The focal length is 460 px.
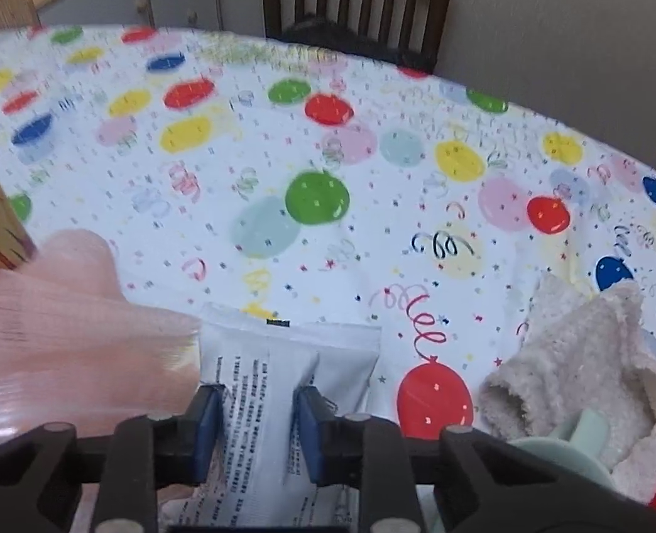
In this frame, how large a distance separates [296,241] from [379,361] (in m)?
0.092

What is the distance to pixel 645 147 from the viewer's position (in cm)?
100.3

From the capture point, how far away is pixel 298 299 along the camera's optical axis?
263mm

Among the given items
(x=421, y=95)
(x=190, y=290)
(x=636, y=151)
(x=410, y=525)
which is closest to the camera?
(x=410, y=525)

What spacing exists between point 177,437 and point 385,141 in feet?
1.008

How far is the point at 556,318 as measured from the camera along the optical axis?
264 mm

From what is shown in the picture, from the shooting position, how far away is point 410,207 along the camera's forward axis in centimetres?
31.5

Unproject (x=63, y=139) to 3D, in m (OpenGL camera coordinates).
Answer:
(-0.222, 0.113, -0.344)

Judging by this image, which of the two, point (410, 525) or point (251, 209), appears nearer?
point (410, 525)

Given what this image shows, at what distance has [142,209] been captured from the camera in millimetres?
298

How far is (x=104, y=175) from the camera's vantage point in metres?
0.318

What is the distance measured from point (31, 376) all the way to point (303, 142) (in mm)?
276

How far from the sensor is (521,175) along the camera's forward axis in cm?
34.8

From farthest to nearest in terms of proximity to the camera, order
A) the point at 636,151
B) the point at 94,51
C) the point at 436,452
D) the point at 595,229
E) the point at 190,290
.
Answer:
the point at 636,151, the point at 94,51, the point at 595,229, the point at 190,290, the point at 436,452

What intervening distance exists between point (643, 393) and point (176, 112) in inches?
15.57

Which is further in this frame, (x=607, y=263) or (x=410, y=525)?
(x=607, y=263)

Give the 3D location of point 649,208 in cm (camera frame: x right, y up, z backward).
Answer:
(29.1, 5.4, -34.5)

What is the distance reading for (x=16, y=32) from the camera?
0.500 m

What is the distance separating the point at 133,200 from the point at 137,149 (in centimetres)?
5.9

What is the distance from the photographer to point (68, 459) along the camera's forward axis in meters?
0.072

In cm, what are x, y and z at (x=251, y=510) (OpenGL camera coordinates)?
(-2.1, -7.1, -12.2)

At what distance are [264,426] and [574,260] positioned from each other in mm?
263
